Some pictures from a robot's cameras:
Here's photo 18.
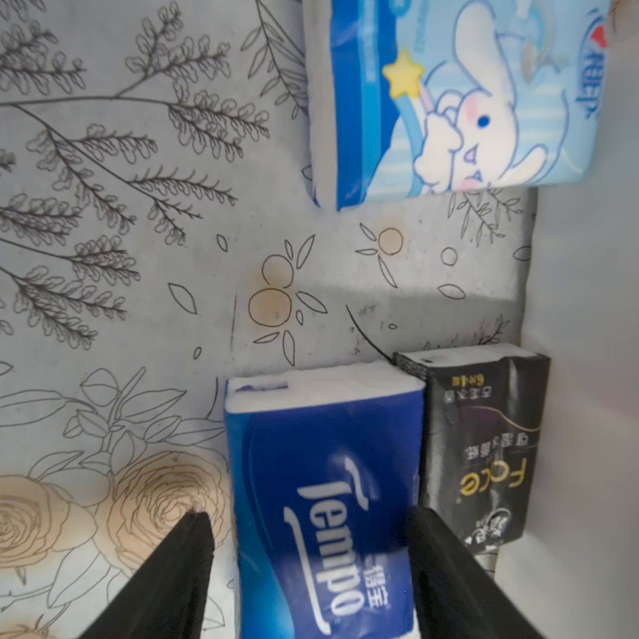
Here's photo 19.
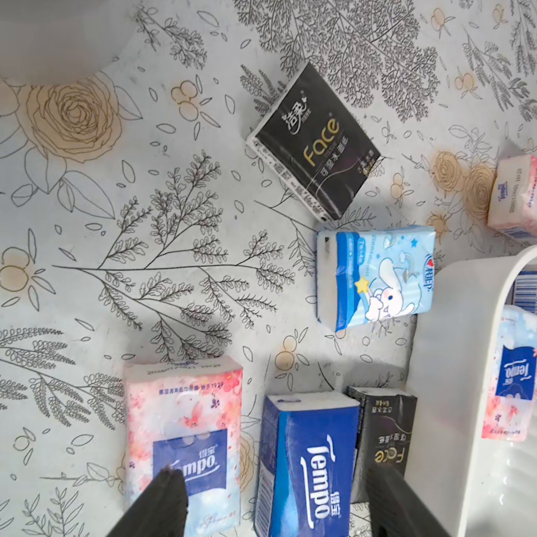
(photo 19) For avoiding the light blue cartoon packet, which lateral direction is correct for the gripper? Left
